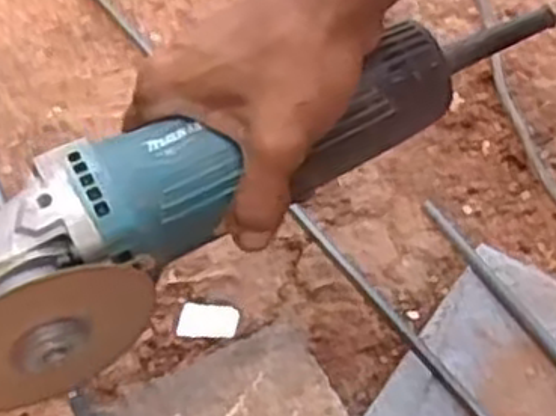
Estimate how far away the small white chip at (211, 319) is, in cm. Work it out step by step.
Endpoints: (177, 319), (239, 325)
Actual span ~ 3.8 cm
Span in the image = sqrt((239 - 177)**2 + (325 - 319)**2) = 62 px
Focal length ~ 970 px
Depth = focal length * actual span / span in the image = 970 * 3.8 / 62 = 59.5 cm
